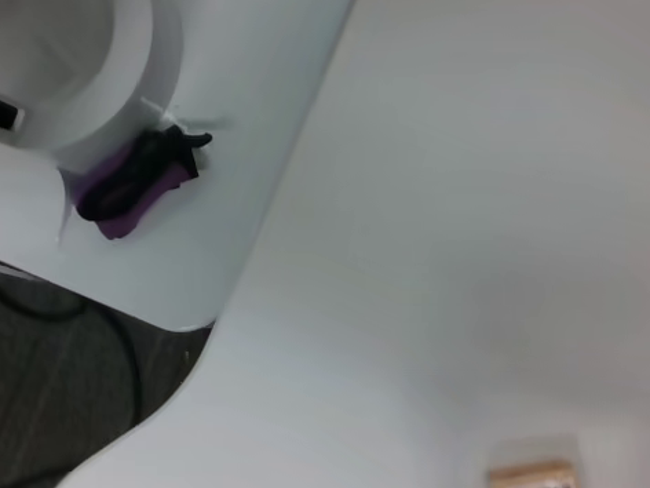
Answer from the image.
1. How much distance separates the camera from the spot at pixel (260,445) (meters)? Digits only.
0.229
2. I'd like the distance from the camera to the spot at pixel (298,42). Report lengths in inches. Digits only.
27.6
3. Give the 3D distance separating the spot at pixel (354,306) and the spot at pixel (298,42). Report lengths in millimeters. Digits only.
508
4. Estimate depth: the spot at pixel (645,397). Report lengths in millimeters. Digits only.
222
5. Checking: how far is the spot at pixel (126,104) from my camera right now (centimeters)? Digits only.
66.8
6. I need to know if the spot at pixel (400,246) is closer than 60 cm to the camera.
yes
